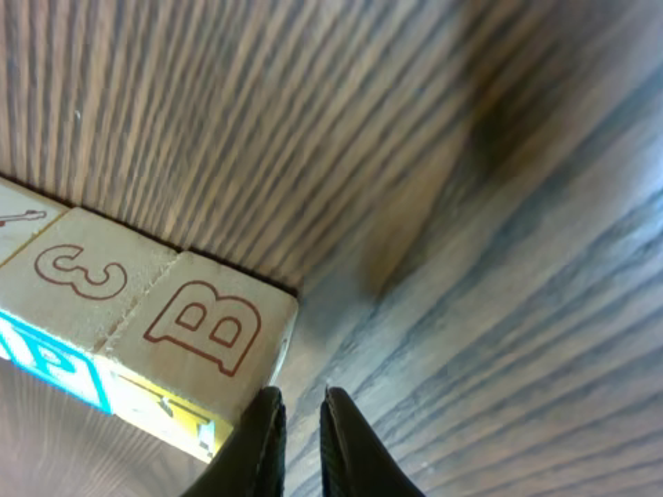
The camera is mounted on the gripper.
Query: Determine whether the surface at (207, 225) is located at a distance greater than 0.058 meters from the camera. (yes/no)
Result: yes
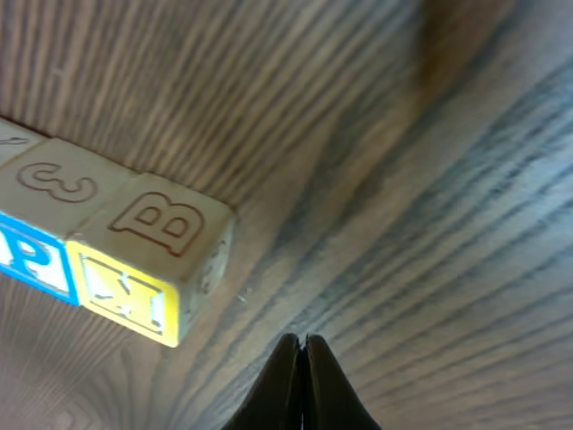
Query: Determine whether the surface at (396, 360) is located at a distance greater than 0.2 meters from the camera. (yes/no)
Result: no
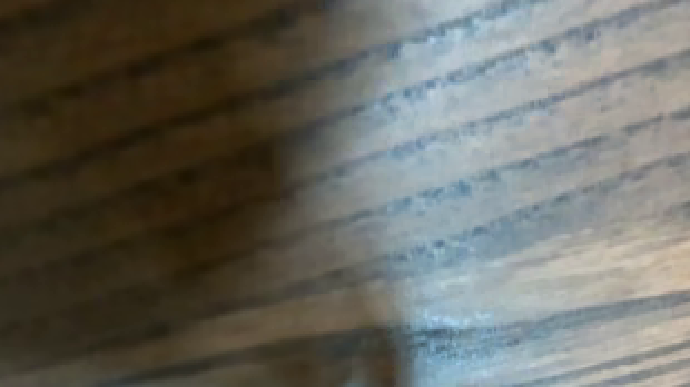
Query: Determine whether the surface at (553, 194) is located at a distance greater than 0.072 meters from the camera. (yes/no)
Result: yes
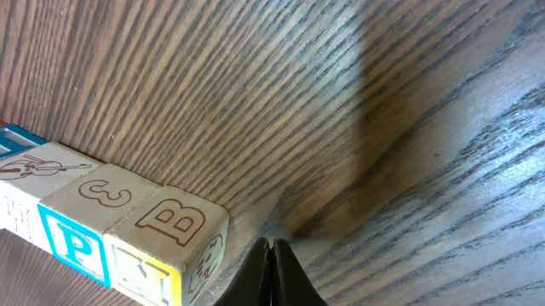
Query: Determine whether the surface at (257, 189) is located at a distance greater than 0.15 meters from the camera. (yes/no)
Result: no
